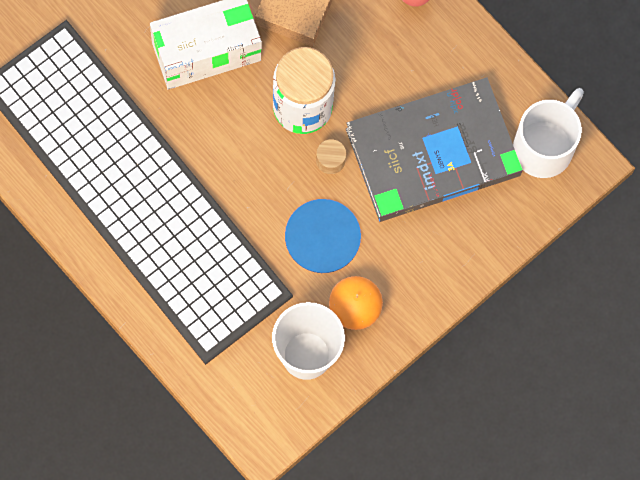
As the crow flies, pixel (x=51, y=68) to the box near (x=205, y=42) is 0.19 meters.
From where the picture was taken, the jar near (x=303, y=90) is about 2.89 meters away.
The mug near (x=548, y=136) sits 3.01 meters from the camera.
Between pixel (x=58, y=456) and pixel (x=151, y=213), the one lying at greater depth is pixel (x=58, y=456).
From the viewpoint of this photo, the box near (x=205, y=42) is 2.96 meters away.
